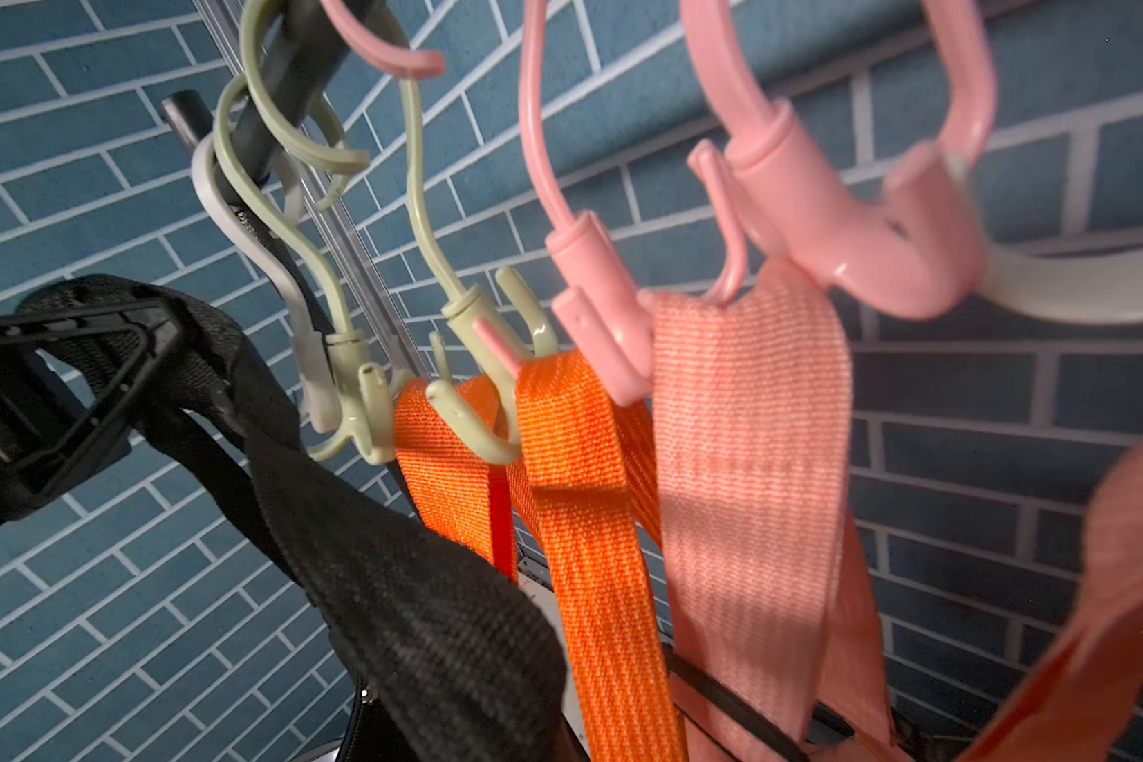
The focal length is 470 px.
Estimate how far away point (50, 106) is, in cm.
43.8
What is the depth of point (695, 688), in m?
0.126
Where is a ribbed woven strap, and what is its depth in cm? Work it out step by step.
Location: (581, 482)
Edges: (559, 604), (648, 587)
Size in the image = sqrt((648 - 559)^2 + (604 - 587)^2) = 91 px
Physical size ≈ 2.4 cm
Depth = focal length * physical size / size in the image = 470 * 2.4 / 91 = 12.4 cm
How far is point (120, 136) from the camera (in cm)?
46.9
